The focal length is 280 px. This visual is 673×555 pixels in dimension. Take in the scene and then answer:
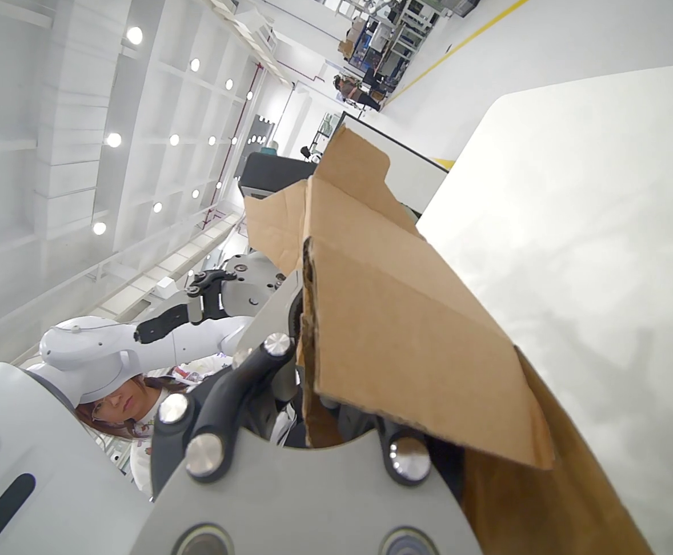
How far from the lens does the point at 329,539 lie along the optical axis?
0.047m

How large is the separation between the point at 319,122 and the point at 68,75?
4.058 m

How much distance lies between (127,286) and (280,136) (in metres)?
4.507

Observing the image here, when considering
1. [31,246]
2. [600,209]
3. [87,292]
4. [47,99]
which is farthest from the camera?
[87,292]

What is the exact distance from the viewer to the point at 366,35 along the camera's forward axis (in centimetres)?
386.6

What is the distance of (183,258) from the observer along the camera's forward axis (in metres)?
5.843

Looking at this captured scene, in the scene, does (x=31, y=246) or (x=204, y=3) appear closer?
(x=31, y=246)

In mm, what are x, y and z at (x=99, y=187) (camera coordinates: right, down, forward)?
(-3888, -1470, 4016)

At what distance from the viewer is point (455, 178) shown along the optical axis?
0.494m

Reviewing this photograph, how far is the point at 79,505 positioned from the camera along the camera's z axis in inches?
10.67

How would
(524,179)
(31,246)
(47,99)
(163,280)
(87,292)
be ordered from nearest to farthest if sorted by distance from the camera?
(524,179) → (47,99) → (31,246) → (87,292) → (163,280)

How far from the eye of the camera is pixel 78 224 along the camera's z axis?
12.506 ft

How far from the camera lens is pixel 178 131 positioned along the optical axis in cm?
471.5

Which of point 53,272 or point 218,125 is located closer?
point 53,272

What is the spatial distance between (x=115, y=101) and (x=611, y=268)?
5706 mm

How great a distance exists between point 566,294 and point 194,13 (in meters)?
5.967

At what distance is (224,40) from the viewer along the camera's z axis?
14.785 feet

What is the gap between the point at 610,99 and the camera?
9.98 inches

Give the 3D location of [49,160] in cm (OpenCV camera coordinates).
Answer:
(-387.2, -157.0, 314.1)

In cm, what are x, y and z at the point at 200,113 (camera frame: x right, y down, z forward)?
(-269.3, -326.6, 498.2)

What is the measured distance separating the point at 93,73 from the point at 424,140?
4356 millimetres

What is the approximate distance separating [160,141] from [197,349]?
5476 mm
